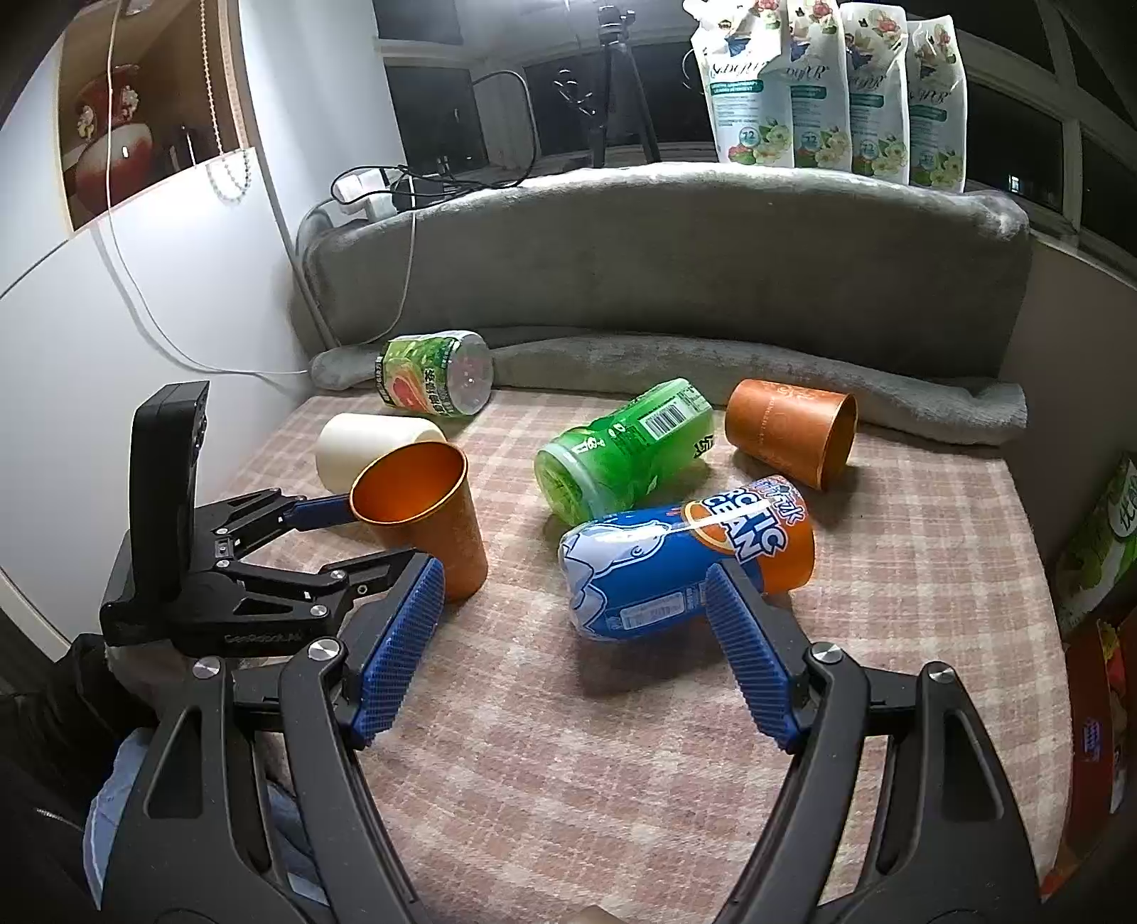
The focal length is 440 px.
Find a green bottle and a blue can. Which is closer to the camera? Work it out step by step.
Green bottle: at (597, 470), depth ≈ 25.7 cm
Blue can: at (633, 569), depth ≈ 19.5 cm
Depths: 19.5 < 25.7
Answer: blue can
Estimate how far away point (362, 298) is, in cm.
51.4
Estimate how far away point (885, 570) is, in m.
0.218
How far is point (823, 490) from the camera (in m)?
0.278
